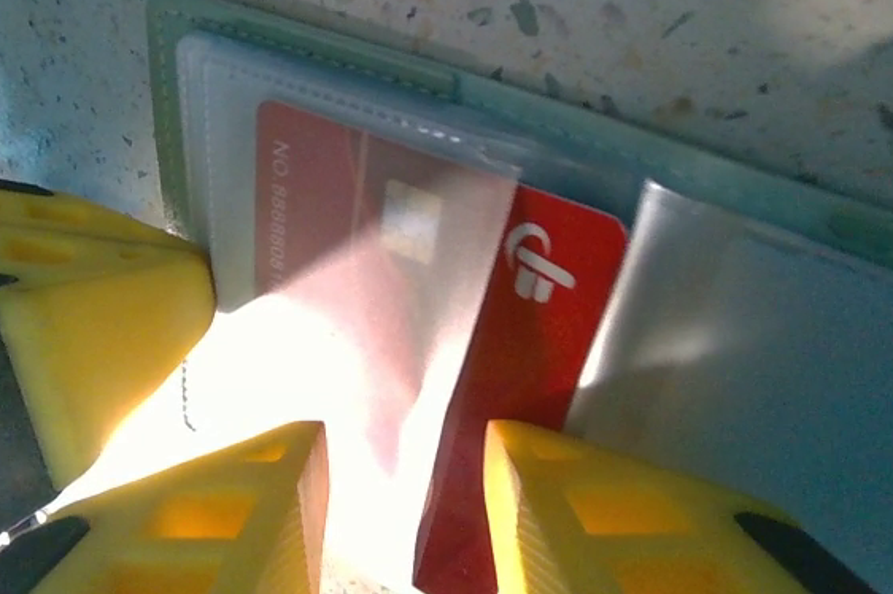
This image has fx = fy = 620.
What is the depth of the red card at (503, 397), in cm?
8.8
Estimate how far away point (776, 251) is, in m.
0.064
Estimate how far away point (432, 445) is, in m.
0.101
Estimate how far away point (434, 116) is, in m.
0.081
